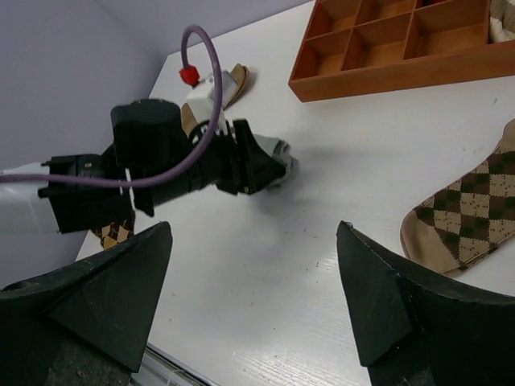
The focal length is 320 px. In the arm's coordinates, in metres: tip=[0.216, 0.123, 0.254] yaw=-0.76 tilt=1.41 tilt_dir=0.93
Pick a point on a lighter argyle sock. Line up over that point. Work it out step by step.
Lighter argyle sock: at (471, 213)
Spot straight below the gripper: (399, 302)
Gap right in the picture ~ 0.086 m
Gap up in the picture ~ 0.076 m
Picture right, in the arm's axes = (cos(yaw), sin(yaw)) = (cos(-0.76), sin(-0.76)) = (0.725, -0.689)
Picture up, in the arm's axes = (-sin(yaw), cos(yaw)) = (0.689, 0.725)
Move = gap right * picture right + gap up * picture up = 0.086 * (0.725, -0.689) + 0.076 * (0.689, 0.725) = (0.115, -0.004) m
Goal = tip + move = (0.216, 0.123) + (0.115, -0.004) = (0.331, 0.119) m
Distance to move = sqrt(0.115**2 + (-0.004)**2) = 0.115 m
Lined up before the move (within 0.02 m)? 0.115 >= 0.02, so no
